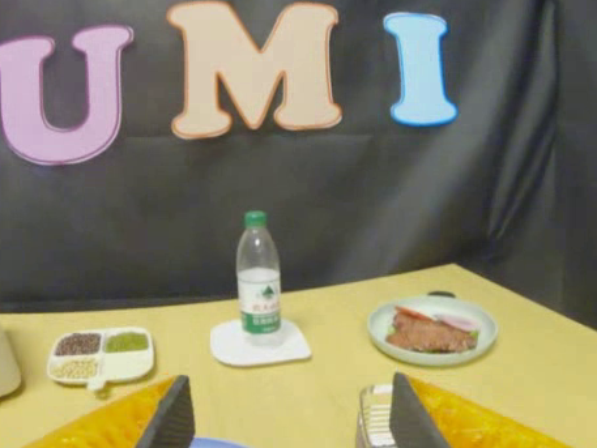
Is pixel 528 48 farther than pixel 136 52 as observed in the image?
Yes

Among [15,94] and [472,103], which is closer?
[15,94]

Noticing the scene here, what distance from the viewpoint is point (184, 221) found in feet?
2.771

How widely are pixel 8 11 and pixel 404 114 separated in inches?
36.33

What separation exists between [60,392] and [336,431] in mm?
366

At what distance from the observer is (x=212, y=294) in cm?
89.0

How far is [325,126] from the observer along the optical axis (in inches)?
34.07

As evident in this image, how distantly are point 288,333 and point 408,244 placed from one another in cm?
42.8

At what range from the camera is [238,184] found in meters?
0.853

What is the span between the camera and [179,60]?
2.500 feet

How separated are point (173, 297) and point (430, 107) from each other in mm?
746

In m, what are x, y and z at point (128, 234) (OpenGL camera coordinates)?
(-0.345, -0.026, -0.823)

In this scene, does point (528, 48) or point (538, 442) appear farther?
point (528, 48)

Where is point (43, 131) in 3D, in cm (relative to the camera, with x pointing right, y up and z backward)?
(-51.2, 21.0, -73.1)

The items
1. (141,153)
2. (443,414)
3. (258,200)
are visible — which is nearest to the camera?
(443,414)

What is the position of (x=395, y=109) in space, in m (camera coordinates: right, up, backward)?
(0.213, 0.290, -0.896)

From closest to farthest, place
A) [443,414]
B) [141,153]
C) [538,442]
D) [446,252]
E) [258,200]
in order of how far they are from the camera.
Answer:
[538,442] < [443,414] < [141,153] < [258,200] < [446,252]

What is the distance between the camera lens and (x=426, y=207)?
94.3 centimetres

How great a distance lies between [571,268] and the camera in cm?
97.7

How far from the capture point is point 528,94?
939 mm

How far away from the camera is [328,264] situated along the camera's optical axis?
93.9 centimetres

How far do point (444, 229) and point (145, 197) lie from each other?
0.666 meters

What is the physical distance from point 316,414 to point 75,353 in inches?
14.32
